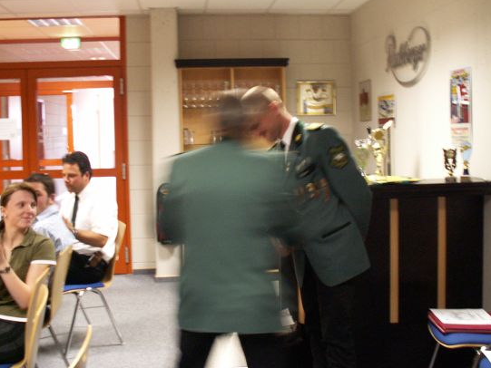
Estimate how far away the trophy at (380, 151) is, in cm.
368.8
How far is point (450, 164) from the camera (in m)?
3.279
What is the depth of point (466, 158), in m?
3.404
